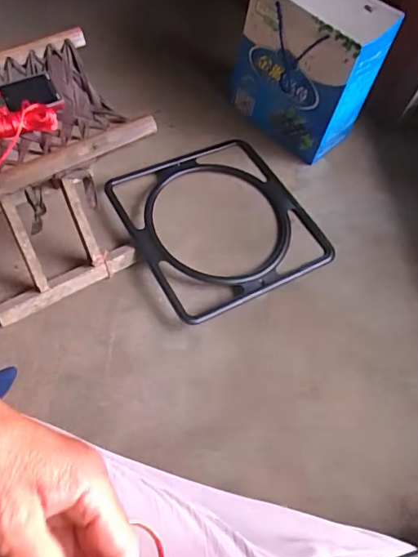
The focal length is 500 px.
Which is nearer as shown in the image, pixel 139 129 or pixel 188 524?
pixel 188 524

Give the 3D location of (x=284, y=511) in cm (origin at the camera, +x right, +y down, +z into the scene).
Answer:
(6.7, 21.3, 48.9)

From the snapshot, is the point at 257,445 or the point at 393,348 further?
the point at 393,348

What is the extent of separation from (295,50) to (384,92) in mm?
236

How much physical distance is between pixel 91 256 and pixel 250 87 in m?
0.504

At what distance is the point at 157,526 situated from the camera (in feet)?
1.128

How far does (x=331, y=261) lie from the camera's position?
91.7 cm

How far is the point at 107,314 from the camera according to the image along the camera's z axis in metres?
0.820

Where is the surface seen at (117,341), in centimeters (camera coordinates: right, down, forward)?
(-14.9, 10.0, 80.4)

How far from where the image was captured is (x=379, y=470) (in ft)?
2.536

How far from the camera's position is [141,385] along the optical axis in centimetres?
77.7

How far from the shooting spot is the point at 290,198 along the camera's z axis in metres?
0.985

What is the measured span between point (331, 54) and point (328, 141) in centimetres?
21.6

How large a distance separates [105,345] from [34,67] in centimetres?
43.2

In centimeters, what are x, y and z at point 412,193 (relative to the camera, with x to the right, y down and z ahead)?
(39.2, -17.0, 101.1)

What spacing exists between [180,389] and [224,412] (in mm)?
75

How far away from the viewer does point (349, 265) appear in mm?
920

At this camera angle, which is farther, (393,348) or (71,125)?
(393,348)

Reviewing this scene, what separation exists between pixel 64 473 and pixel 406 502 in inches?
25.21

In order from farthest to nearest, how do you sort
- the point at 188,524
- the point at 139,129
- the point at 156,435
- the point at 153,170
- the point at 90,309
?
the point at 153,170
the point at 90,309
the point at 156,435
the point at 139,129
the point at 188,524

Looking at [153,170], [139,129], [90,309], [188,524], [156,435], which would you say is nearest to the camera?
[188,524]

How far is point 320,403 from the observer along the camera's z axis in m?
0.811

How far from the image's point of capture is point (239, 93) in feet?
3.467
